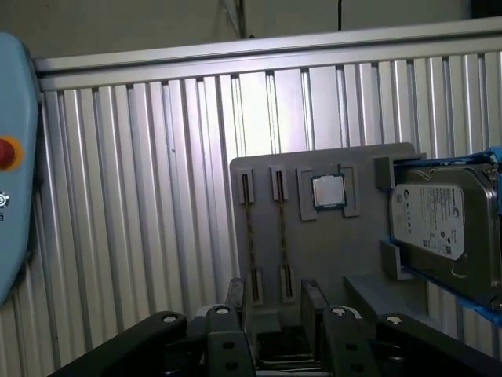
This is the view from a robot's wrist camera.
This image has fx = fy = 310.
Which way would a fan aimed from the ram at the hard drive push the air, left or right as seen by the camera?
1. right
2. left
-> 1.
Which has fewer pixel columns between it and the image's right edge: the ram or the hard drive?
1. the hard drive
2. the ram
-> 1.
